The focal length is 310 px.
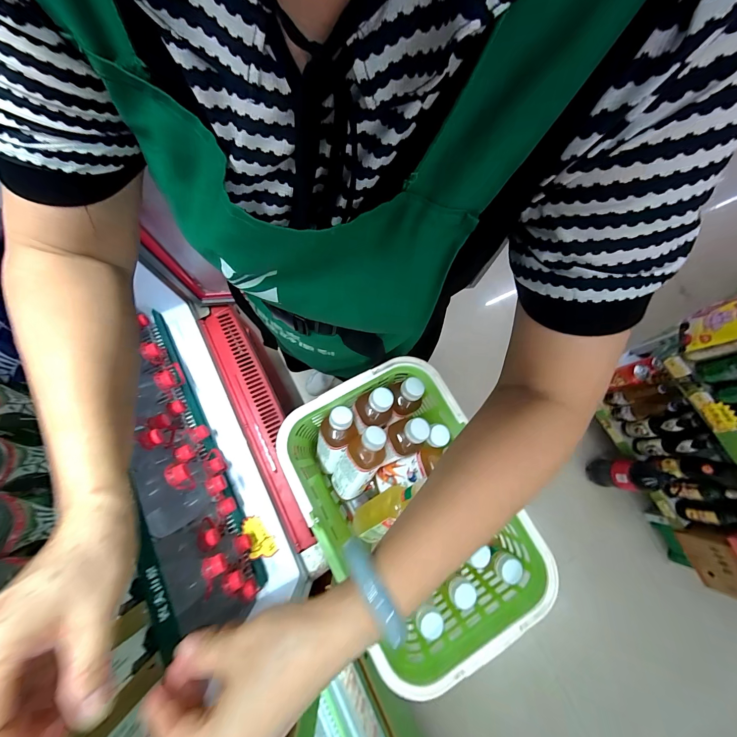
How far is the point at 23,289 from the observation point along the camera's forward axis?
0.772ft

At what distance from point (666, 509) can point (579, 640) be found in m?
0.669

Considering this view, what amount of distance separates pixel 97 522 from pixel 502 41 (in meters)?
0.340

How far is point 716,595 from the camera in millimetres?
1345

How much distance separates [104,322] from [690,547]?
1.776m

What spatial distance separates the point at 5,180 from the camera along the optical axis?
0.221m

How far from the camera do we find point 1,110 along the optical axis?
0.616 ft

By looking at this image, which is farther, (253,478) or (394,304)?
(253,478)

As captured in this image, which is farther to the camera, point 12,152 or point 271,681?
point 12,152

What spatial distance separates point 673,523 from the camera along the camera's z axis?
116.5 cm

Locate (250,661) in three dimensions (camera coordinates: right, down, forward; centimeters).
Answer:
(-6.7, 16.6, 17.5)

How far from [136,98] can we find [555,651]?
6.767 ft

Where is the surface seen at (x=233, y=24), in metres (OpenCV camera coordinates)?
(-0.063, -0.160, 0.144)

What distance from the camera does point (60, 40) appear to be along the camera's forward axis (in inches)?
6.55

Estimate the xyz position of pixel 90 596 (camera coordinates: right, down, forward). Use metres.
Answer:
(-0.165, 0.136, 0.184)

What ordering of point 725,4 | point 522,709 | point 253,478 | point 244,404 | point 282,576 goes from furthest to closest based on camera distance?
1. point 522,709
2. point 244,404
3. point 253,478
4. point 282,576
5. point 725,4

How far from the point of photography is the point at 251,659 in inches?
6.93

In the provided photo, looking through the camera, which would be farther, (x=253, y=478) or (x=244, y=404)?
(x=244, y=404)

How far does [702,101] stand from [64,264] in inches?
15.71

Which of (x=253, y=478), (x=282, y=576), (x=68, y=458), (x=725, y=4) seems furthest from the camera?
(x=253, y=478)

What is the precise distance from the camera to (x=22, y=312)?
23.4cm

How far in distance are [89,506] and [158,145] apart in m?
0.242

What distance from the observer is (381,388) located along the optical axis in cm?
54.5
